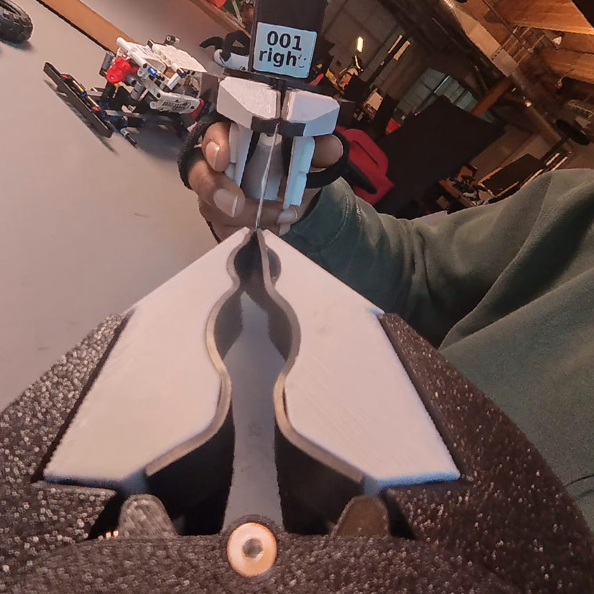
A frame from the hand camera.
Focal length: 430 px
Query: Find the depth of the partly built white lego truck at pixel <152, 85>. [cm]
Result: About 41.8 cm from the camera.
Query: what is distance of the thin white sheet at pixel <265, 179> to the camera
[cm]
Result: 20.6 cm.
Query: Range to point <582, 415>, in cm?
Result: The depth is 27.4 cm.
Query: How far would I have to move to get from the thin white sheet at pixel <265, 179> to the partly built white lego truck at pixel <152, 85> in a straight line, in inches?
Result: About 11.7 in apart.
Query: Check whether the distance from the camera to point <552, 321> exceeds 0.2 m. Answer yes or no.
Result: yes
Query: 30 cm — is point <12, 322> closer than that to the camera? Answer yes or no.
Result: yes
